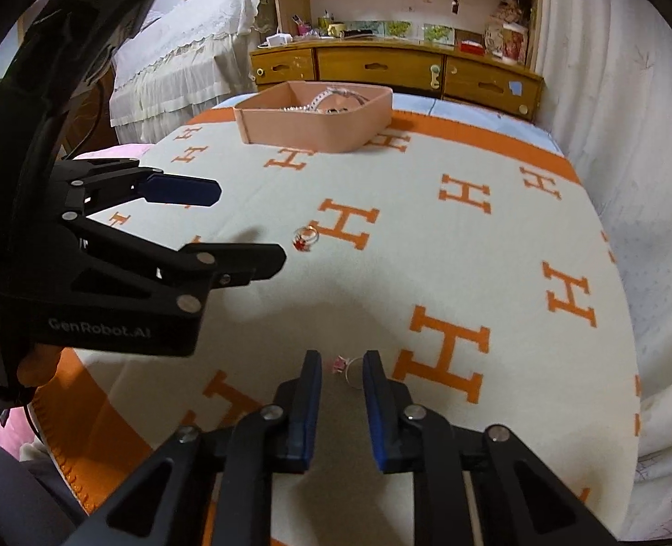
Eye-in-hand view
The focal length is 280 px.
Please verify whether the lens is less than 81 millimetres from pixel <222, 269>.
No.
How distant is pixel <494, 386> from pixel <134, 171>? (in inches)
About 9.1 inches apart.
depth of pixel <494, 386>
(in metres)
About 0.117 metres from the camera.
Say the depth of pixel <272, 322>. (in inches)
The camera is 6.0 inches from pixel <272, 322>.
